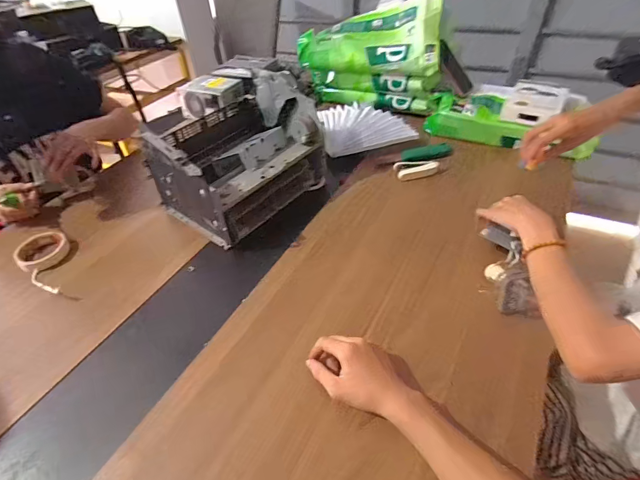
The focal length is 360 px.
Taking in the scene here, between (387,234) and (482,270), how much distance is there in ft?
0.557

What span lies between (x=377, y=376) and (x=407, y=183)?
1.621 feet

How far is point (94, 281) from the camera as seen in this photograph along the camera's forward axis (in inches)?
26.30

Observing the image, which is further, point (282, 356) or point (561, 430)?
point (561, 430)

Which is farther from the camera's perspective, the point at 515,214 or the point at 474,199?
the point at 474,199

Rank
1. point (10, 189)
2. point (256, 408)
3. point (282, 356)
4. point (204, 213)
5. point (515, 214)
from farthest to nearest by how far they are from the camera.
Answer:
point (10, 189) → point (204, 213) → point (515, 214) → point (282, 356) → point (256, 408)

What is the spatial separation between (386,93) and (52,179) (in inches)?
34.80

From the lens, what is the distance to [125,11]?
2169 millimetres

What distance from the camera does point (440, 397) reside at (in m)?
0.451

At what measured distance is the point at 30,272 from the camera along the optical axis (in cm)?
63.3

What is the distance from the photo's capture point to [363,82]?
1077 mm

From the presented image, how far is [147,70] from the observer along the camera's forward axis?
1919mm

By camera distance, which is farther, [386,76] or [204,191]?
[386,76]

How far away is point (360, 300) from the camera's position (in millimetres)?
556

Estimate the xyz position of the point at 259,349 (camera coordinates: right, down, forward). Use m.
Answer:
(-0.091, 0.164, 0.517)

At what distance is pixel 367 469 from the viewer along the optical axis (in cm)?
38.5

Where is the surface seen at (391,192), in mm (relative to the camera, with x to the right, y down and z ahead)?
(152, -99, 778)

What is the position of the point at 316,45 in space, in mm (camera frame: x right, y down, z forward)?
(-14, -558, 1074)

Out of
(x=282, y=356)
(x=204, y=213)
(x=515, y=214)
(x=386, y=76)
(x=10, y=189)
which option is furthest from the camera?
(x=386, y=76)

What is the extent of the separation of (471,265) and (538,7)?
1553mm

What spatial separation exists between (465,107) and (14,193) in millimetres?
1039

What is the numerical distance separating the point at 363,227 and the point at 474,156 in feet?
1.238

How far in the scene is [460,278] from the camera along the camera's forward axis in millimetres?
596
